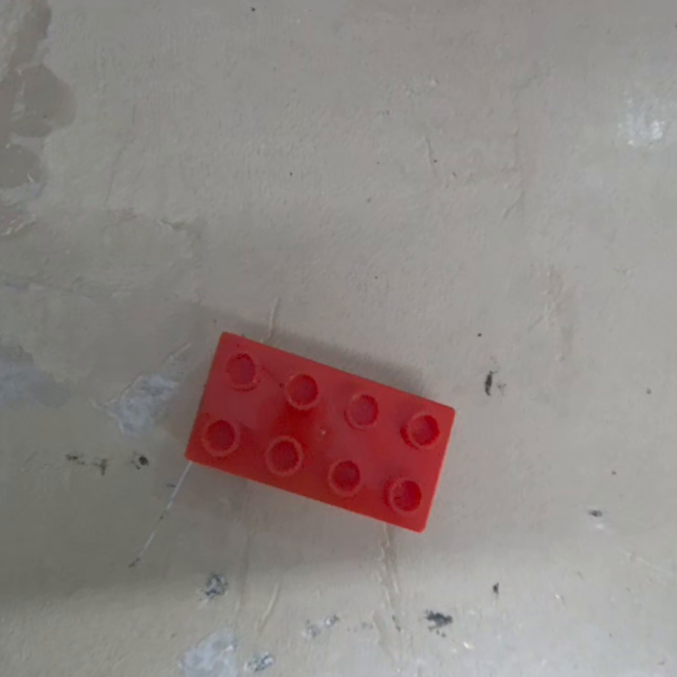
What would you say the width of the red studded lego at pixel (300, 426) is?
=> Somewhere near 0.031 meters.
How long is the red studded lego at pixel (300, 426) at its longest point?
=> 0.063 meters or so.
